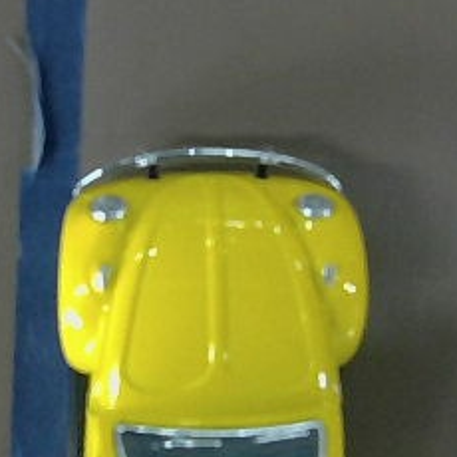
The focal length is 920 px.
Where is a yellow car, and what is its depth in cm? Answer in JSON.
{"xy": [215, 261], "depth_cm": 13.2}
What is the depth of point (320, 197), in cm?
13.9
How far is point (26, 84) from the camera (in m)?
0.155
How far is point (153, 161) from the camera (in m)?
0.153
